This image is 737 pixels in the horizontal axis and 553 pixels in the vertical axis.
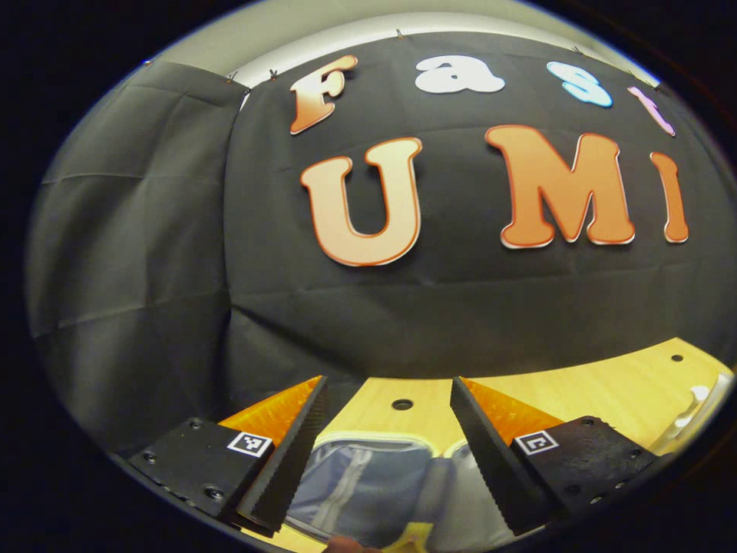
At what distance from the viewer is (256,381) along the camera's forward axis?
682mm

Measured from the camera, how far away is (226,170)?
711 mm

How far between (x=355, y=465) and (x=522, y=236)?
618 millimetres

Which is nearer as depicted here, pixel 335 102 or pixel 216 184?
pixel 335 102

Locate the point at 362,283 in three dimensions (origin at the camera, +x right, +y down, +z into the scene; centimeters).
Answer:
(-1.5, 2.1, 63.4)

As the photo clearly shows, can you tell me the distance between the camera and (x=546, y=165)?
15.44 inches

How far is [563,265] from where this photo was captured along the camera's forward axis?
439 mm

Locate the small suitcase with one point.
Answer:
[358, 491]

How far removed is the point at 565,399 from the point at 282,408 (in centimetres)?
64.1

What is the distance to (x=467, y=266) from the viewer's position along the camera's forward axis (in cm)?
52.4

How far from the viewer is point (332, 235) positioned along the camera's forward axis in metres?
0.626

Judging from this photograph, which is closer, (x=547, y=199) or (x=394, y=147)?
(x=547, y=199)

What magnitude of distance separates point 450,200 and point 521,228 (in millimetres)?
176

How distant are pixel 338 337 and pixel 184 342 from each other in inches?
18.66

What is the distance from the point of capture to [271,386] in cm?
69.8

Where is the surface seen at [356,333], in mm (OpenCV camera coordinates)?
(-35, 182, 674)

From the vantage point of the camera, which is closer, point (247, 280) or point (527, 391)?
point (527, 391)

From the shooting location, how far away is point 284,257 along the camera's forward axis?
2.265 feet
